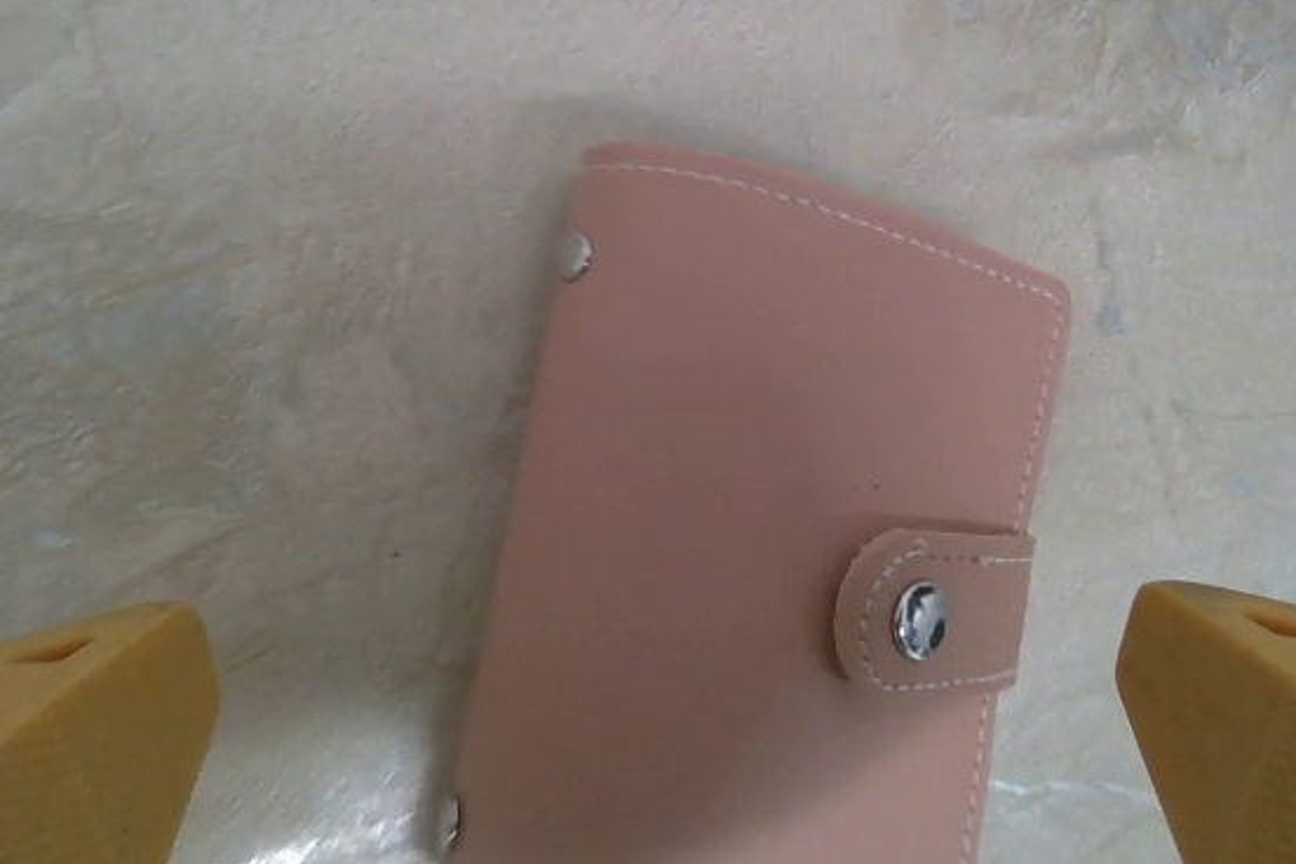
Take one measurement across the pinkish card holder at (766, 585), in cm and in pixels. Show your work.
True size ~ 7.4 cm
Edges: (514, 496), (1026, 603)
Apparent size = sqrt((1026 - 514)**2 + (603 - 496)**2) = 523 px
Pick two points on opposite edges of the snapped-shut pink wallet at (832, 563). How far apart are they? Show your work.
True size ~ 7.4 cm
Edges: (514, 496), (1026, 604)
Apparent size = sqrt((1026 - 514)**2 + (604 - 496)**2) = 523 px
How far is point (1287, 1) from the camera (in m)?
0.188
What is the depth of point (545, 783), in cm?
11.2
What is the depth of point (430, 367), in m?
0.130
